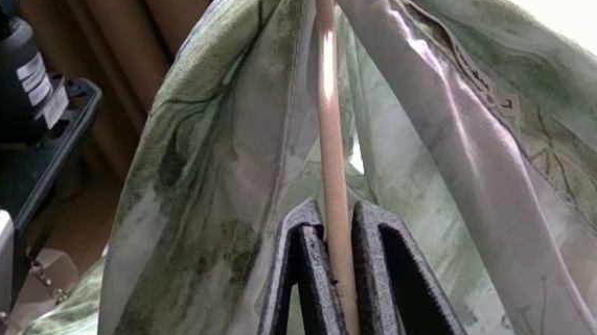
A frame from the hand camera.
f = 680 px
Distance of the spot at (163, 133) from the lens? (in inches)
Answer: Looks like 6.8 in.
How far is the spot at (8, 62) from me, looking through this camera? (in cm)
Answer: 60.3 cm or so.
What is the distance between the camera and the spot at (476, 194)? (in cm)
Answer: I'd say 16.5 cm.
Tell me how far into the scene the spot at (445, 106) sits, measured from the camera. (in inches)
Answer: That's 6.4 in.
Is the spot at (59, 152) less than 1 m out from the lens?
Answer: Yes.
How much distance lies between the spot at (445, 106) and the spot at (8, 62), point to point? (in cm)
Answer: ~53.3 cm
